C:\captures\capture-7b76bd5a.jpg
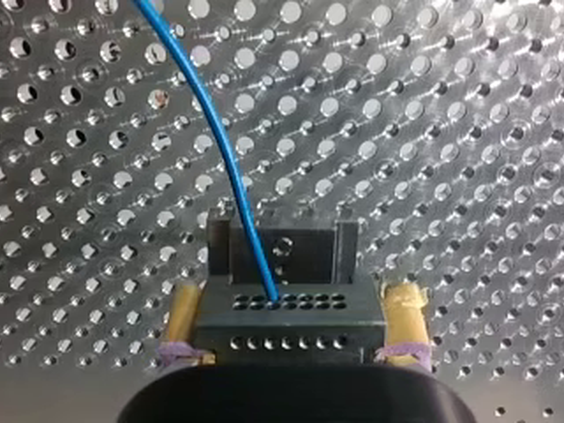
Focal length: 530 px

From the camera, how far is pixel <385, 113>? 10.1 inches
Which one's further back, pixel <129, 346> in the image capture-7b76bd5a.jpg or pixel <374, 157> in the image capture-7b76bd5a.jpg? pixel <129, 346> in the image capture-7b76bd5a.jpg
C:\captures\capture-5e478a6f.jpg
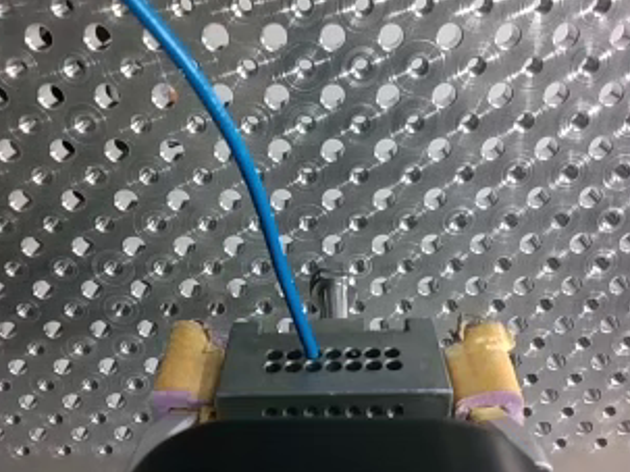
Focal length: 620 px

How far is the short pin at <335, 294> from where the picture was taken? 10.0 inches
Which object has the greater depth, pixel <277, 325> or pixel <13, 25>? pixel <277, 325>
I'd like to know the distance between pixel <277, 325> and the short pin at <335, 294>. 1.3 inches
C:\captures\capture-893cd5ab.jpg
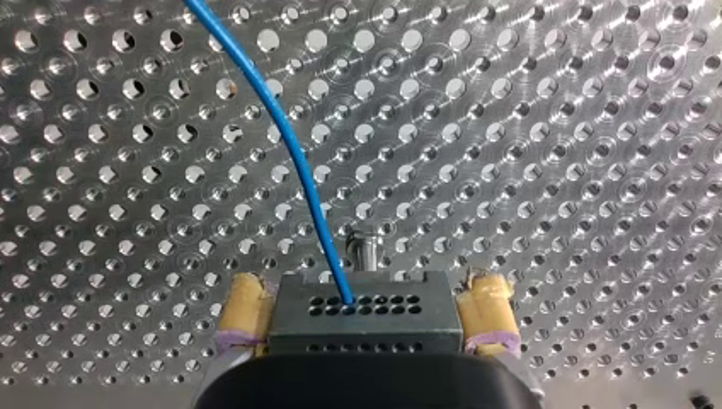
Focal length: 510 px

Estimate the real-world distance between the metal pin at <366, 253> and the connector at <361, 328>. 5.9 inches
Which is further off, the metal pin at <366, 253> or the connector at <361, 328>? the metal pin
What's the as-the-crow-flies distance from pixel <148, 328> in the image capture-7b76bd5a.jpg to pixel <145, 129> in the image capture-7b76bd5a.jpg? 4.5 inches
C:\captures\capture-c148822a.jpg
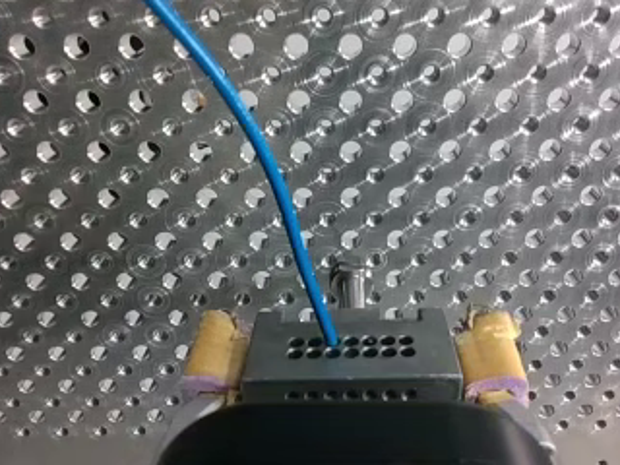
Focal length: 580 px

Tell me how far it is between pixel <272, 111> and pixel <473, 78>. 3.1 inches
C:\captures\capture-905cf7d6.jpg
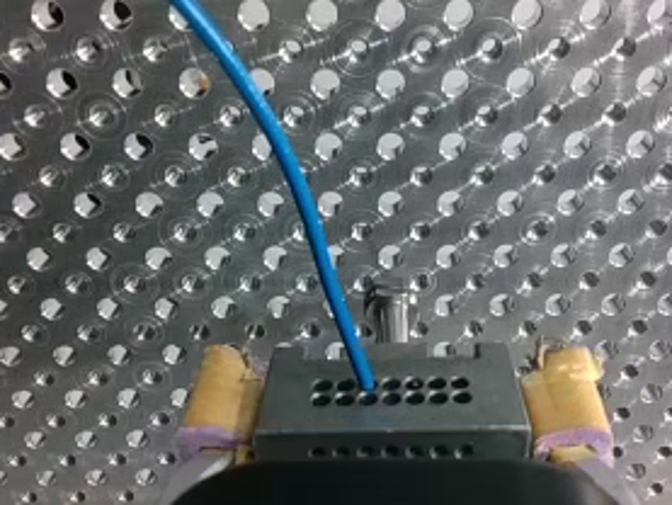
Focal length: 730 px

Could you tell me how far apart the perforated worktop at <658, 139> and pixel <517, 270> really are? 2.5 inches
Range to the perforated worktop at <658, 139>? 9.1 inches
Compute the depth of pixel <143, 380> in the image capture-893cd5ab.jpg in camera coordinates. 12.1 inches
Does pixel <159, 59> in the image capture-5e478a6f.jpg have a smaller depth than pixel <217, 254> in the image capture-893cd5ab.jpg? yes
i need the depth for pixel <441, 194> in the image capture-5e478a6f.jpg 9.7 inches
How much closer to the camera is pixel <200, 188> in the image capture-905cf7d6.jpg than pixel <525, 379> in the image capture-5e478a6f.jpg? 1.6 inches
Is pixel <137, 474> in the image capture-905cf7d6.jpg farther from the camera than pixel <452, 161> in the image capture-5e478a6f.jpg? yes
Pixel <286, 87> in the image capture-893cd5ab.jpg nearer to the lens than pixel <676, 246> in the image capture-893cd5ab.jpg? yes
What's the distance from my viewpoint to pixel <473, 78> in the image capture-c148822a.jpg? 8.8 inches
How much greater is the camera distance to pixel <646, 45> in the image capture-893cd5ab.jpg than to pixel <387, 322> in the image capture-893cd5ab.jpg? 4.5 inches
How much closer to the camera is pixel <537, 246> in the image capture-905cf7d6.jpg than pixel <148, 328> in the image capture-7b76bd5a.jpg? 1.9 inches
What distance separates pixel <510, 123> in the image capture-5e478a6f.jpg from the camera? 9.2 inches
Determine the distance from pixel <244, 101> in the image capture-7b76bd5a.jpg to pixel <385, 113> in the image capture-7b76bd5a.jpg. 2.7 inches
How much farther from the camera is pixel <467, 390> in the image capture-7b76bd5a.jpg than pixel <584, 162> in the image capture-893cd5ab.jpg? 2.8 inches
